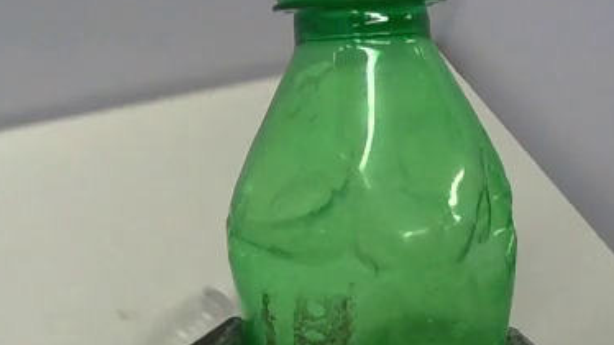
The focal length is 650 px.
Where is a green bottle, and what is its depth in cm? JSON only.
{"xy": [366, 240], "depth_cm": 11.1}
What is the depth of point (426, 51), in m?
0.118
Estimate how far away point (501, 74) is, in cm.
100.7
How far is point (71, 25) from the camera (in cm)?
64.2
